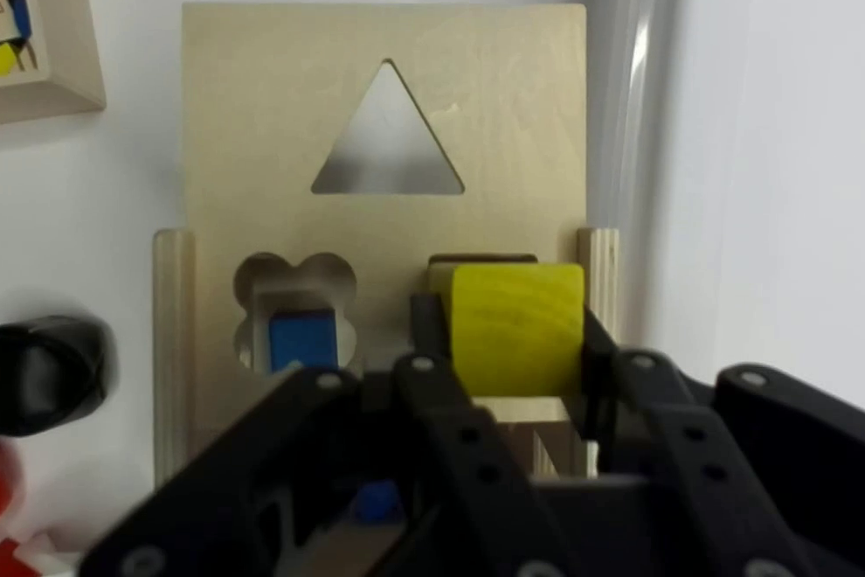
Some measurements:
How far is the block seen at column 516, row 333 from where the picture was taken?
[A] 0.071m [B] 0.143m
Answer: [B] 0.143m
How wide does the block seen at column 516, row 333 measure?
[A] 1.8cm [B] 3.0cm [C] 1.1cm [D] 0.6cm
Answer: [B] 3.0cm
